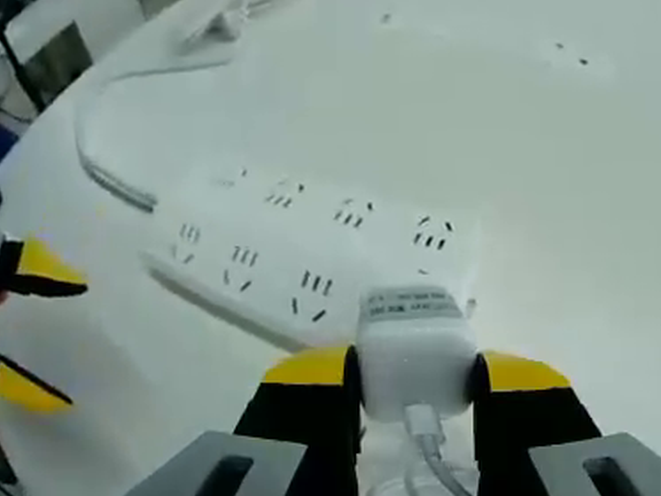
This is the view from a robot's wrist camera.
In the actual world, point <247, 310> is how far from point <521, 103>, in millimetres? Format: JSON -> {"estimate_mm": 251}
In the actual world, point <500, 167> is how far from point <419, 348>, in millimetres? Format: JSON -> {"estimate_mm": 175}
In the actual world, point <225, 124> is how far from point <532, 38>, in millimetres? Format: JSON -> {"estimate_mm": 318}
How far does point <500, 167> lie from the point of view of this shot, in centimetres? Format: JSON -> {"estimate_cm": 22.5}
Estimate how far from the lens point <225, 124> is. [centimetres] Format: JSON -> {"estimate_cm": 30.5}
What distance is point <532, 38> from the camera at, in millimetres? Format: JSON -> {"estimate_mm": 302}
